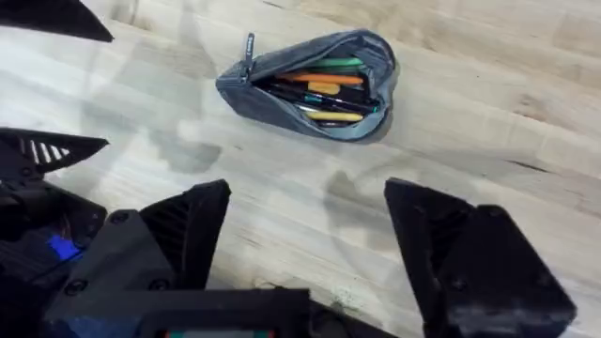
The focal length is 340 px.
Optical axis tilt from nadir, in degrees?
12
